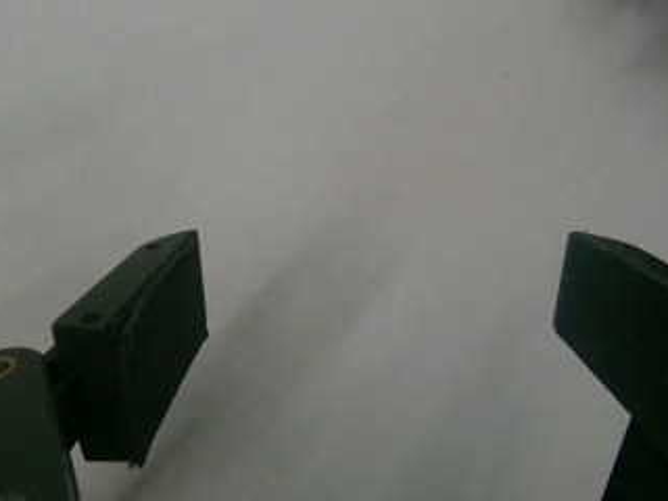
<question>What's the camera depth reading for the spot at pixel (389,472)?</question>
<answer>about 5.2 inches</answer>
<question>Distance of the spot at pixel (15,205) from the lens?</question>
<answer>about 5.3 inches</answer>
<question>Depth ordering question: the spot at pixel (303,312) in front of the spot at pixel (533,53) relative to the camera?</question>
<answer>yes</answer>
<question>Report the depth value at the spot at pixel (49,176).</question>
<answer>about 5.5 inches</answer>
